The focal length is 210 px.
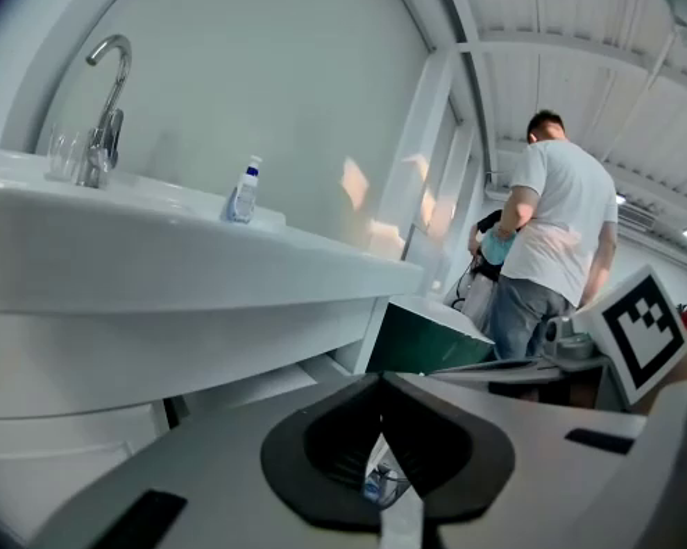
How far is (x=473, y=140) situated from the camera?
6.281ft

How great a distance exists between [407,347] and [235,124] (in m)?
0.828

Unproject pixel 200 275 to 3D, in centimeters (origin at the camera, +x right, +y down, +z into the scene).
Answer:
(-7.1, 0.0, 9.7)

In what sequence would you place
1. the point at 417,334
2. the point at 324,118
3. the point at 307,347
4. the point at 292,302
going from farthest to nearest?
the point at 324,118, the point at 417,334, the point at 307,347, the point at 292,302

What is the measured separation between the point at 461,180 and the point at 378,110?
125.4 centimetres

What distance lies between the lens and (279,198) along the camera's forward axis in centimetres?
76.8

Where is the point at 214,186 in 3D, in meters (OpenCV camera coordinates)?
(-0.405, -0.269, 0.585)

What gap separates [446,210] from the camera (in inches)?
71.80

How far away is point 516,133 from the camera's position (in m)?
1.689

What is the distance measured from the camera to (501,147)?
1.927 m

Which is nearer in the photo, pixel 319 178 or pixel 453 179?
pixel 319 178

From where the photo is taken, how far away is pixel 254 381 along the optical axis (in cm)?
31.5

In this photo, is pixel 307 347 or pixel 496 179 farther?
pixel 496 179

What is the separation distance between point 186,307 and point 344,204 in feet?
3.306

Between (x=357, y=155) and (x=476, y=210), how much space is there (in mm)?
2574

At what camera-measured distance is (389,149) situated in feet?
3.700

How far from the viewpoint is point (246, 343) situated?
169 mm

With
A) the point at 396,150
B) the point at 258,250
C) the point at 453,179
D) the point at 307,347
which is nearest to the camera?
the point at 258,250

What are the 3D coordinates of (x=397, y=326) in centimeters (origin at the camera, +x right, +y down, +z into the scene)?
(13.2, 13.0, 49.3)

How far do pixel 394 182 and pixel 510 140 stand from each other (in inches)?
85.91

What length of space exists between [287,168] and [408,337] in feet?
2.366

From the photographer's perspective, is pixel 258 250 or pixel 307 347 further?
pixel 307 347

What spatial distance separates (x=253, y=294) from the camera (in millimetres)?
124
